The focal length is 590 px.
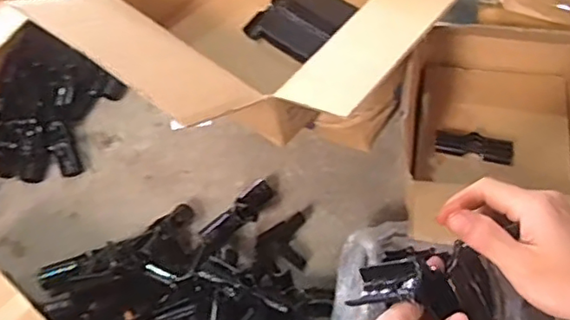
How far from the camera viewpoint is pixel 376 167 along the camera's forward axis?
1.027 m

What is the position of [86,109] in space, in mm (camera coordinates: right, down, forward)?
(-328, -89, 1162)

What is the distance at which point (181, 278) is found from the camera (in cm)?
91.8

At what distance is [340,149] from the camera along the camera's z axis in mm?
1058

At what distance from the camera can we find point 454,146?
963 millimetres

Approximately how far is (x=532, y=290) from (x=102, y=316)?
0.710 m

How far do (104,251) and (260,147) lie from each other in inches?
11.20

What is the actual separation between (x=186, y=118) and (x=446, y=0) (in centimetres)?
37.9

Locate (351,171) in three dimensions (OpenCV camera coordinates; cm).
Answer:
(12.2, 1.9, 103.7)

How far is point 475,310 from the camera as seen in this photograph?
1.343 ft

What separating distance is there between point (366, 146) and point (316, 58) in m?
0.240

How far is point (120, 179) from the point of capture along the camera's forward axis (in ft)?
3.589

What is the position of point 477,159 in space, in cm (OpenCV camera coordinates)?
(32.3, -0.1, 95.0)

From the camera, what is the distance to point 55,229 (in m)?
1.061

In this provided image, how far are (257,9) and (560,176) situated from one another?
23.17 inches

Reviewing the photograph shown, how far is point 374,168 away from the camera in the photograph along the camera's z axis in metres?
1.028

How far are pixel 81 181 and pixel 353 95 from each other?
0.555 metres

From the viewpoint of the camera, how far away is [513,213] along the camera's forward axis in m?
0.392
